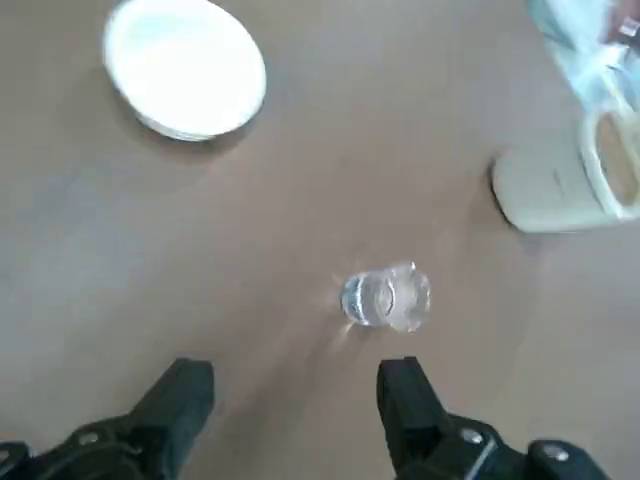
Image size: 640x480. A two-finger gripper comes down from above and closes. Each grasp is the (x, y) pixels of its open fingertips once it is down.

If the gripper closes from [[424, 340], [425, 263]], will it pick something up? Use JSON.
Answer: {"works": false, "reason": "misses"}

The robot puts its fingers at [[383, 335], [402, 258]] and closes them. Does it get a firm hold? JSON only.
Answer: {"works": true}

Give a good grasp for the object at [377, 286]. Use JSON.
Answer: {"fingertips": [[385, 259], [390, 338]]}

